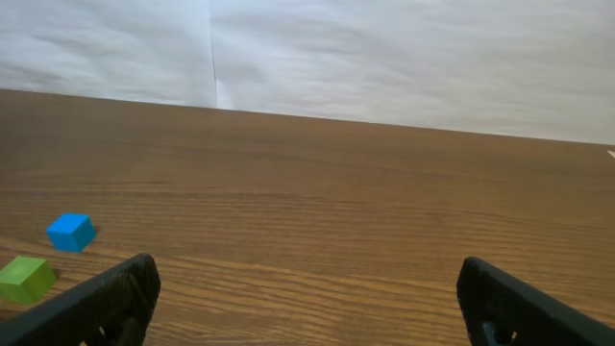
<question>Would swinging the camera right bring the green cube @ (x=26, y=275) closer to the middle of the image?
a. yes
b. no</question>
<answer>b. no</answer>
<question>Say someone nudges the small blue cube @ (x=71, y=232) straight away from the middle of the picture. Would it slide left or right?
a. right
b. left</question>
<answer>b. left</answer>
